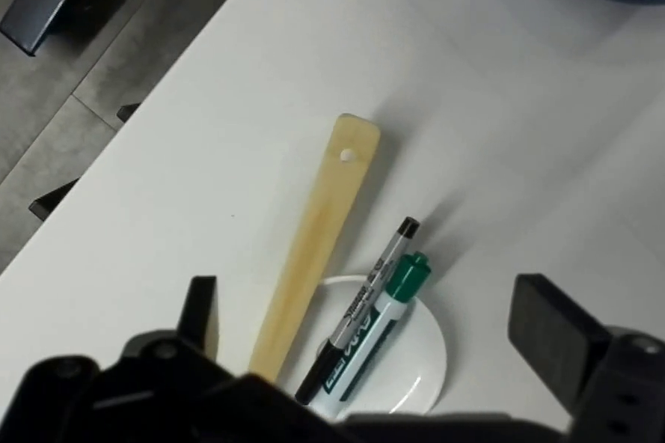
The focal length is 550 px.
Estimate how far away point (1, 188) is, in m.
1.221
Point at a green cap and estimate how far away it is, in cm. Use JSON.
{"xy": [409, 279], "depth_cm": 31.6}
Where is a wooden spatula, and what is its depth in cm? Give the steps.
Location: (313, 236)
Edges: (293, 241), (330, 255)
Apparent size = sqrt((330 - 293)^2 + (255 - 241)^2) = 40 px
Physical size: about 2.2 cm
Distance = focal length * physical size / apparent size = 550 * 2.2 / 40 = 30.2 cm
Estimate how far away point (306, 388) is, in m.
0.346
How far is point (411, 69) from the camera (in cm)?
31.1
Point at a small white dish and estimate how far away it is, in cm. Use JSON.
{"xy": [429, 358], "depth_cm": 35.0}
